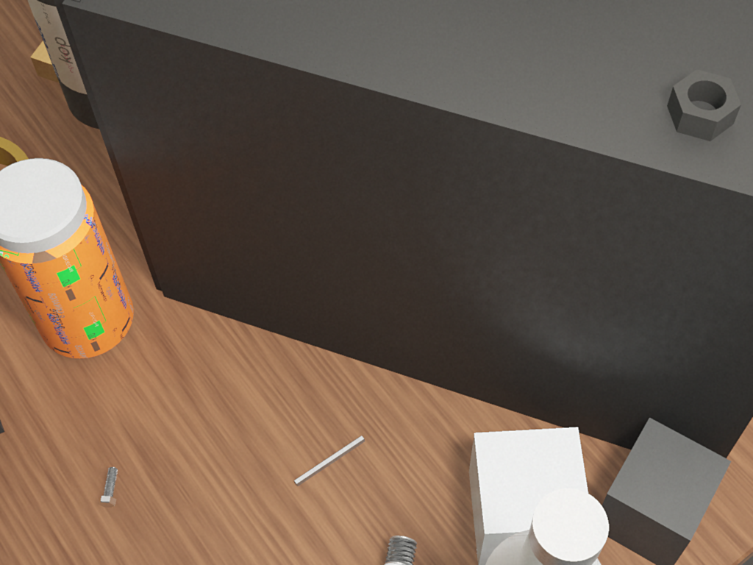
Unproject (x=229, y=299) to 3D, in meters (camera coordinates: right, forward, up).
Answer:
(-0.096, 0.750, -0.011)

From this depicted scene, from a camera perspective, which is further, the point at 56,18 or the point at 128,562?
the point at 56,18

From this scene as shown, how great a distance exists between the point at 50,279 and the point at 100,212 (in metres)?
0.16

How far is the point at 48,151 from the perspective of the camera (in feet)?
2.79

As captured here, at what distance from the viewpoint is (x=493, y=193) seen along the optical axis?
54.8cm

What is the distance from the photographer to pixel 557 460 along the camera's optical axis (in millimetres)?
654

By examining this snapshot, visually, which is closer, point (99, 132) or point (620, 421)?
point (620, 421)

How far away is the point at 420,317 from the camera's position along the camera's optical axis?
676 mm

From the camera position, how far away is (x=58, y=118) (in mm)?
865

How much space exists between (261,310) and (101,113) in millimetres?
184

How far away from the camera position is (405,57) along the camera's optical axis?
52.5cm

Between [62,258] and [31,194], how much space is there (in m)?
0.04

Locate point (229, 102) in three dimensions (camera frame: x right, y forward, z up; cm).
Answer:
(-7.2, 56.4, 8.8)

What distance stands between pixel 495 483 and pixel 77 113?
42.9 cm

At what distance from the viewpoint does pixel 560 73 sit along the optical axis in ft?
1.70

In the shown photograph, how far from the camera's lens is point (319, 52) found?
0.53 m

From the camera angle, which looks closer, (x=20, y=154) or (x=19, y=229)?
(x=19, y=229)

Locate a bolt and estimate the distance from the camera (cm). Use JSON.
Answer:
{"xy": [109, 489], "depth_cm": 70.5}
